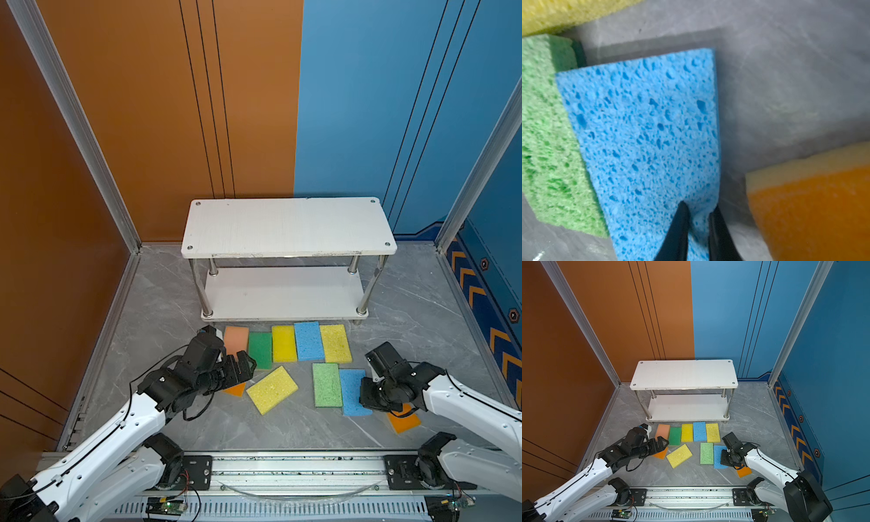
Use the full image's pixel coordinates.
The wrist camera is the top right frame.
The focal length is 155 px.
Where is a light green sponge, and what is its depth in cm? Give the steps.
Pixel: (530, 128)
Opposite edges: (522, 38), (556, 225)
Size in the image = √((556 - 522)² + (225 - 38)²) = 190 px
Actual size ≈ 12.0 cm
Distance = focal length · actual size / size in the image = 155 · 12.0 / 190 = 9.8 cm
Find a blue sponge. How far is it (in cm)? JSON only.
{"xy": [644, 128], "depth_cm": 7.3}
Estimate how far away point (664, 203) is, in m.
0.08
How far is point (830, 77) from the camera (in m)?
0.06
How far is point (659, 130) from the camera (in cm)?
7.2
